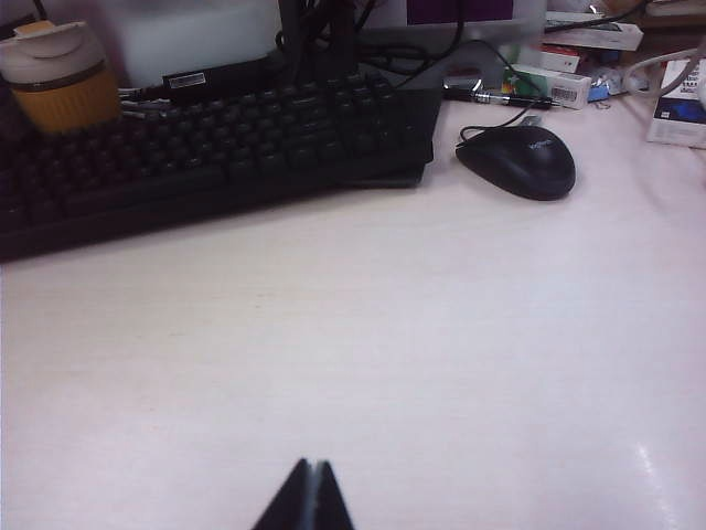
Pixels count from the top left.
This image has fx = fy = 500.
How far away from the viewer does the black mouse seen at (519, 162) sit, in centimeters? 38.0 centimeters.
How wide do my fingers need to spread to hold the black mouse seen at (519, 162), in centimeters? 5.7 centimeters.
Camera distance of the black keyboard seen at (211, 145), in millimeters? 411 millimeters.
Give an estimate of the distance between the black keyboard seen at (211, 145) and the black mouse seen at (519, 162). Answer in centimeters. 24.5 centimeters.
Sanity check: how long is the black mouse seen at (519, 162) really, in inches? 3.5 inches.
